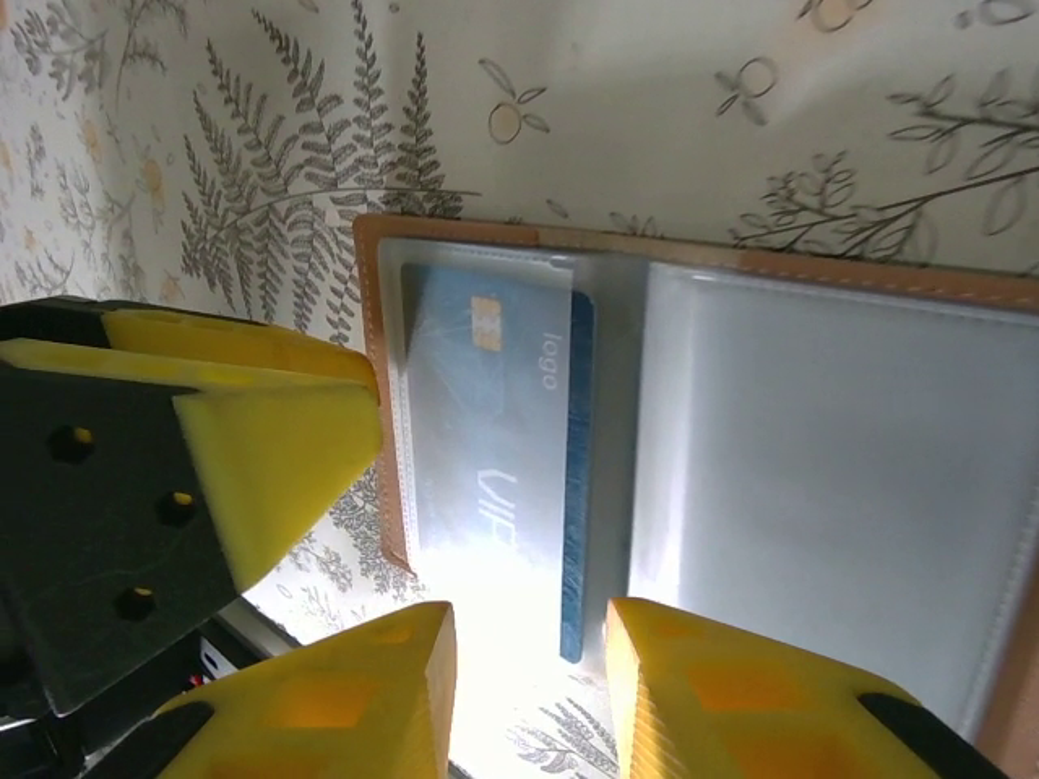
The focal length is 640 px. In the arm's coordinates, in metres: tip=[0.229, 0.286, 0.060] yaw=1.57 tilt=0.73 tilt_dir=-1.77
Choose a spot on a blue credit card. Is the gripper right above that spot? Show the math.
Blue credit card: at (499, 344)
Where the gripper would land: (662, 528)
Error right in the picture ≈ -0.038 m
Error up in the picture ≈ 0.031 m
Picture right, in the arm's axes = (cos(yaw), sin(yaw)) = (cos(1.57), sin(1.57)) = (0.001, 1.000)
Picture up, in the arm's axes = (-sin(yaw), cos(yaw)) = (-1.000, 0.001)
Move = error right × picture right + error up × picture up = -0.038 × (0.001, 1.000) + 0.031 × (-1.000, 0.001) = (-0.031, -0.038) m
New position = tip + move = (0.229, 0.286) + (-0.031, -0.038) = (0.198, 0.248) m
Distance to move = √((-0.031)² + (-0.038)²) = 0.049 m
Lined up (within 0.02 m)? 0.049 ≥ 0.02, so no
